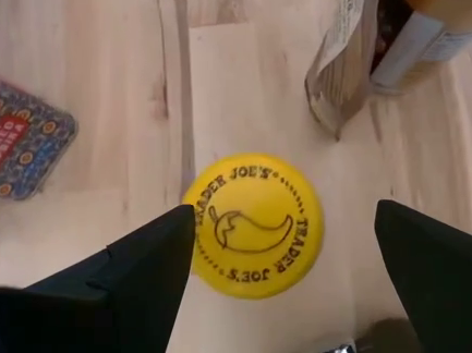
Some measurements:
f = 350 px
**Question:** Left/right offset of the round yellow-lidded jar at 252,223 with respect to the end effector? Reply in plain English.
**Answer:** I need to move sideways to line up with the round yellow-lidded jar at 252,223, and the move is 1.1 cm left.

